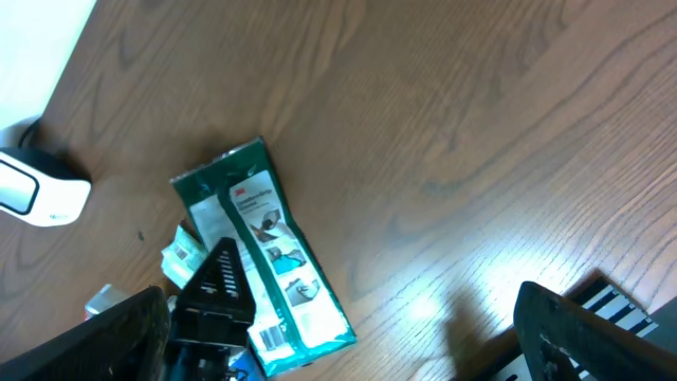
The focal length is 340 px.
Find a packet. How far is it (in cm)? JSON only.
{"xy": [229, 191], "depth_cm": 46.8}
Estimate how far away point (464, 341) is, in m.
0.42
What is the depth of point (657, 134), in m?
0.34
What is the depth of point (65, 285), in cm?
59.9
